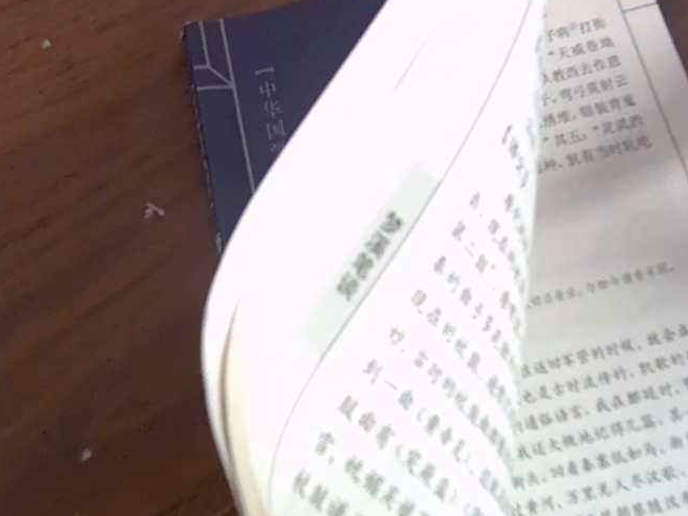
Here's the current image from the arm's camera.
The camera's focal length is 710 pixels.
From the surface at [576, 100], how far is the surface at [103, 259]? 14.7 cm
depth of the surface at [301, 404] 10.1 cm
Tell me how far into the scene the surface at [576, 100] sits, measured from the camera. 22.0 cm
